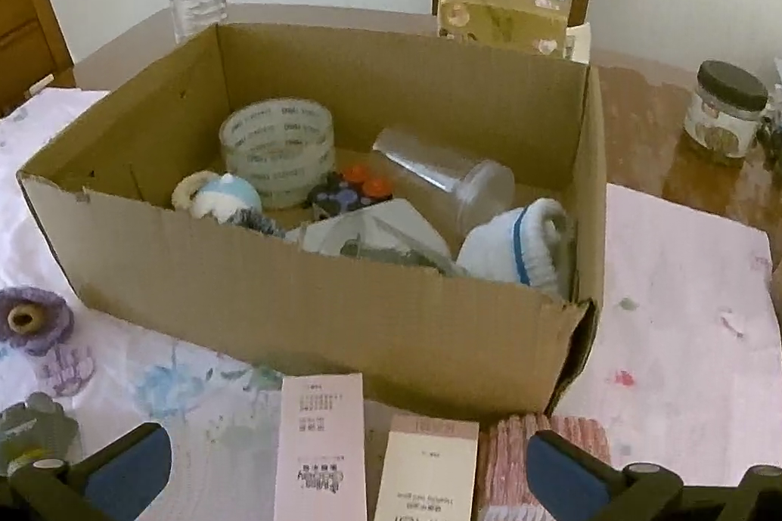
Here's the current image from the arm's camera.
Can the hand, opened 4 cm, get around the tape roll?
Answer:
no
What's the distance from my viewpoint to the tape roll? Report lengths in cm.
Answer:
42.8 cm
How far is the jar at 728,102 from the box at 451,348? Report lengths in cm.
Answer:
37.9 cm
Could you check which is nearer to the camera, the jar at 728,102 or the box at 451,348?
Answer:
the box
